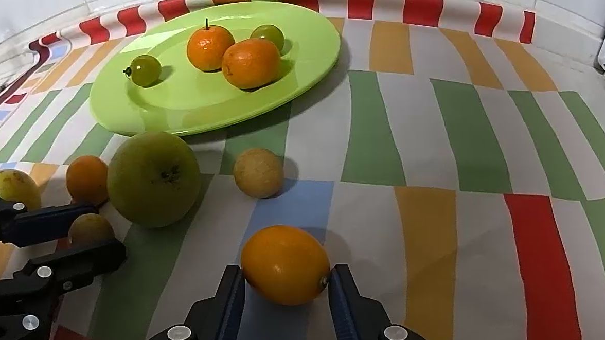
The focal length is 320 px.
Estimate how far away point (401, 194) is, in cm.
16.1
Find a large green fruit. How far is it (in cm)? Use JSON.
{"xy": [153, 179], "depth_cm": 13.4}
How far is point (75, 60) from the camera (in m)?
0.335
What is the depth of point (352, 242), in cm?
14.7
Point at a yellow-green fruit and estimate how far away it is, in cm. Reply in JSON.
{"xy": [13, 188], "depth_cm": 14.3}
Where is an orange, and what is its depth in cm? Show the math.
Location: (284, 264)
Edge pixels: (249, 237), (321, 291)
Span in pixels = √((321 - 249)² + (291 - 237)²) = 90 px
Physical span ≈ 3.4 cm
Distance = focal length × physical span / span in pixels = 320 × 3.4 / 90 = 12.1 cm
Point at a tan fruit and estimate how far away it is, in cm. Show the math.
Location: (259, 173)
Edge pixels: (232, 173), (284, 173)
Span in pixels = 284 - 232 = 52 px
Physical span ≈ 2.6 cm
Distance = focal length × physical span / span in pixels = 320 × 2.6 / 52 = 16.0 cm
